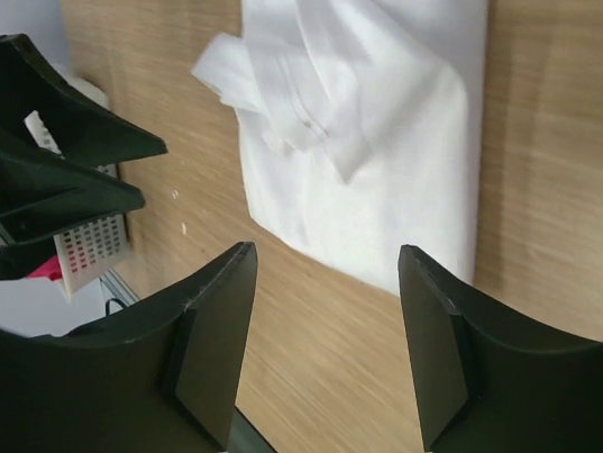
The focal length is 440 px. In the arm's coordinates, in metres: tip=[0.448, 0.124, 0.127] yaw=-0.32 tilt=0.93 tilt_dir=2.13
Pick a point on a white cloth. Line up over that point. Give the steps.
White cloth: at (352, 75)
Where the gripper would land: (466, 192)
Error right in the image ≈ -0.036 m
Error up in the image ≈ 0.054 m
Image right, in the arm's axes = (cos(yaw), sin(yaw)) = (cos(-0.32), sin(-0.32)) = (0.949, -0.315)
Image up, in the arm's axes = (-sin(yaw), cos(yaw)) = (0.315, 0.949)
Move = error right × image right + error up × image up = -0.036 × (0.949, -0.315) + 0.054 × (0.315, 0.949) = (-0.017, 0.063) m
Goal = tip + move = (0.448, 0.124) + (-0.017, 0.063) = (0.431, 0.187) m
Length of the move = √((-0.017)² + 0.063²) = 0.065 m
Lined up to begin with (within 0.02 m)? 0.065 ≥ 0.02, so no
